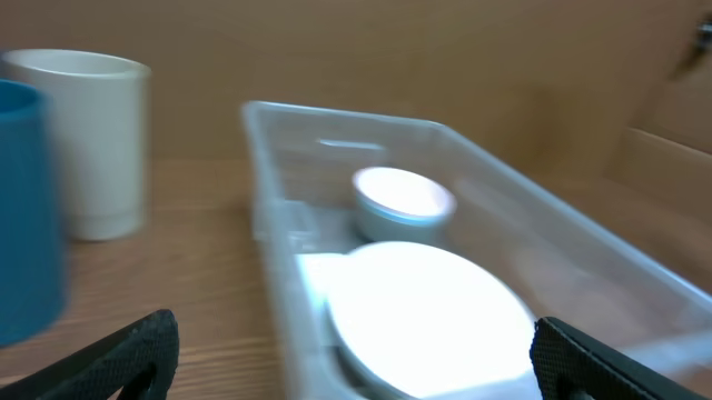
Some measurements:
Query: On which side of the dark blue cup, right or left as the camera sees it, should a brace go so it doesn't tip when the gripper pulls it sideways?
Result: right
Query: To push the dark blue cup off the nearer of the photo's left and right edges, which side of it do I poke, right or left?
Result: right
